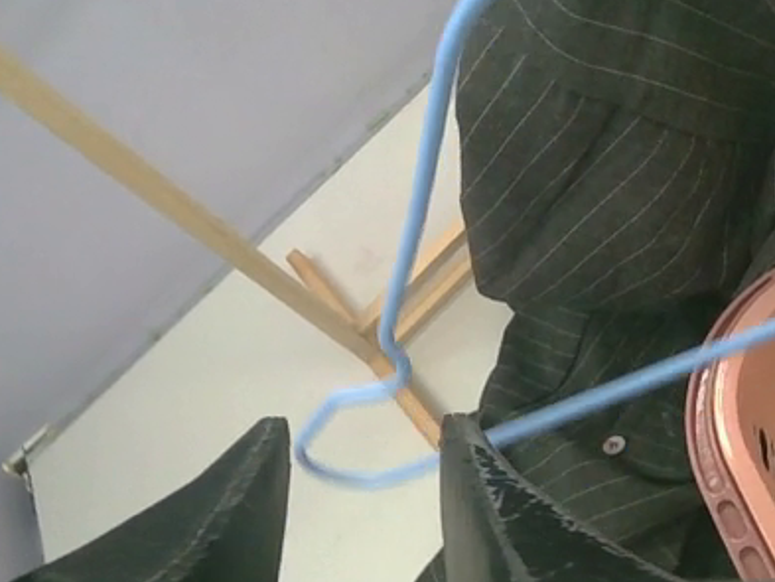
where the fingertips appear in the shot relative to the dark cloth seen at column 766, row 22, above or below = below
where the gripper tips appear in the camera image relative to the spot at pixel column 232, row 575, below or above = above
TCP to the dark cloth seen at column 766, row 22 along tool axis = 4.9in
